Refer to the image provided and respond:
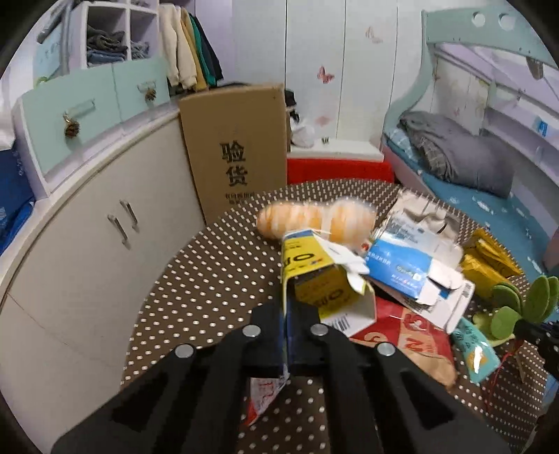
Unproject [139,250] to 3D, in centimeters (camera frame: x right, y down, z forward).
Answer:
(-45.8, 5.4, 58.3)

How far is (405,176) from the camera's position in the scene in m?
1.20

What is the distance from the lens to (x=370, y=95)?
4.085 feet

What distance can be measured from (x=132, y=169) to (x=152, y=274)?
36.5cm

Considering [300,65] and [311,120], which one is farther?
[311,120]

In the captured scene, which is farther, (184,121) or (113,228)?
(184,121)

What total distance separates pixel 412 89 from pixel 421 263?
1.73 meters

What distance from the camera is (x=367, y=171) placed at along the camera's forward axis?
1306 millimetres

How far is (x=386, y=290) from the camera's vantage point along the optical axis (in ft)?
0.52

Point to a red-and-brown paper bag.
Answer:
[409,335]

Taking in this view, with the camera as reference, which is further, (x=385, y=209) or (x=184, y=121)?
(x=184, y=121)

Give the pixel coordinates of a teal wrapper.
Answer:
[477, 349]

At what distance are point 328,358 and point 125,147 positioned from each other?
2.297 feet

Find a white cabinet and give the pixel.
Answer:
[87, 244]

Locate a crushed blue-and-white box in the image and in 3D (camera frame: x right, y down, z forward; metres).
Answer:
(416, 269), at (0.119, 0.032, 0.160)

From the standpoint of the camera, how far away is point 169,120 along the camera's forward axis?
2.302ft

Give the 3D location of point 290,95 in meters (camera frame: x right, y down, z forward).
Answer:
(0.061, -0.899, 1.190)

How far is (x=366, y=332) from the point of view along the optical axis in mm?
136

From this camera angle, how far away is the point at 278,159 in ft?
3.03

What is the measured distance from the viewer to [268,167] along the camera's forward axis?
94.4cm

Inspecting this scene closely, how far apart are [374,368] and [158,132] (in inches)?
34.30

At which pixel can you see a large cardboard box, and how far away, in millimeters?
(238, 147), 862 millimeters

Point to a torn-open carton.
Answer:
(314, 276)
